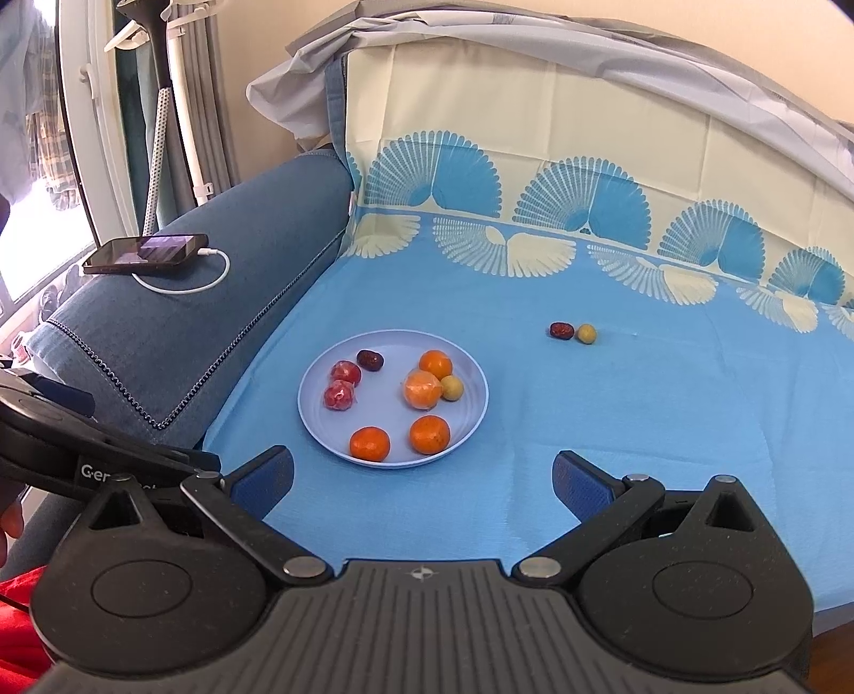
Input: Should a centred tool travel away from or towards the right side of the frame to grab the phone?
Output: Away from
Input: Would denying that the phone is to the right of the dark date be a mistake?
Output: No
Input: If you slide a card upward over the picture from the bottom, which of the phone or the wrapped orange fruit seen at 422,389 disappears sooner?
Output: The wrapped orange fruit
